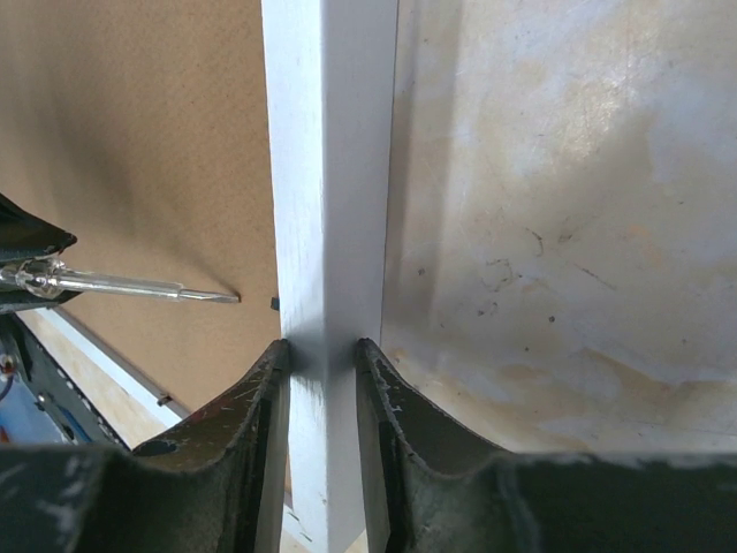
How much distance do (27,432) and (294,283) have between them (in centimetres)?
76.6

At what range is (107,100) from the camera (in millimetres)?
216

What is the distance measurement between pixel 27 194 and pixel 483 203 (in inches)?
13.36

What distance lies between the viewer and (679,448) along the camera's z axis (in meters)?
0.111

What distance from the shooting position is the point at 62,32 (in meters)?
0.219

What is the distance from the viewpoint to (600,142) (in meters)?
0.098

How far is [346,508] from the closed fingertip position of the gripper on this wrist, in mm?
64

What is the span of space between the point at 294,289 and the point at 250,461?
65 mm

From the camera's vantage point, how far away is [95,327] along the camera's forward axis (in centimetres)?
34.2

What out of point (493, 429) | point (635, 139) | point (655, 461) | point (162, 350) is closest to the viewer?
point (655, 461)

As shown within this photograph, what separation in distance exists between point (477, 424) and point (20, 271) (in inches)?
6.34

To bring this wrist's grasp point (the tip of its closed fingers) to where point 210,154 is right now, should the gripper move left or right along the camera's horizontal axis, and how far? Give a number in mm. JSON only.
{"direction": "left", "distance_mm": 46}

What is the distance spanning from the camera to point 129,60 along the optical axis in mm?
192

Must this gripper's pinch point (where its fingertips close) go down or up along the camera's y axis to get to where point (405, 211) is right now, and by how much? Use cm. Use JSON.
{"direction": "up", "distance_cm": 3.9}

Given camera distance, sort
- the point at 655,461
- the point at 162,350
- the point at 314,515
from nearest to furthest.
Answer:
1. the point at 655,461
2. the point at 314,515
3. the point at 162,350

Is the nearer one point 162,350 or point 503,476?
point 503,476

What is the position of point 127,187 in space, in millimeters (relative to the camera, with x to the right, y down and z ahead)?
(-116, -43, 231)

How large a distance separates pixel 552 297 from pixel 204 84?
131 millimetres

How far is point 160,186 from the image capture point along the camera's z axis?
21.1 centimetres

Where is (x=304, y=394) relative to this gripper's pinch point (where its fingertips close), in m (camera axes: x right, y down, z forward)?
(-0.007, 0.014, 0.001)

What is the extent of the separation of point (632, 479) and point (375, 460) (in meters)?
0.073

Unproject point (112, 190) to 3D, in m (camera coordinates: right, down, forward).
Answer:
(-0.130, -0.043, 0.243)

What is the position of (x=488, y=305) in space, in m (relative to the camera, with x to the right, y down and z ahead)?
(0.030, 0.007, 0.128)

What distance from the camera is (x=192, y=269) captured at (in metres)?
0.217

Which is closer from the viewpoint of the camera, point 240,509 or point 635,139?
point 240,509

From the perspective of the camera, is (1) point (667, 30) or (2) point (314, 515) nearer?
(1) point (667, 30)

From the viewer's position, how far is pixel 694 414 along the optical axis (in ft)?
0.348
